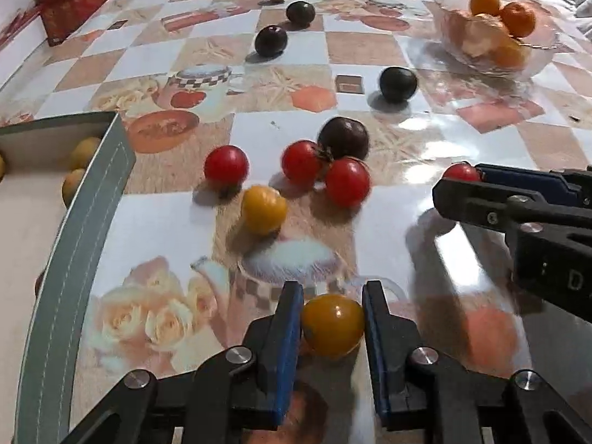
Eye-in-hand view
Side to side, the width of the yellow tomato seen at (264, 206) is about 20 mm.
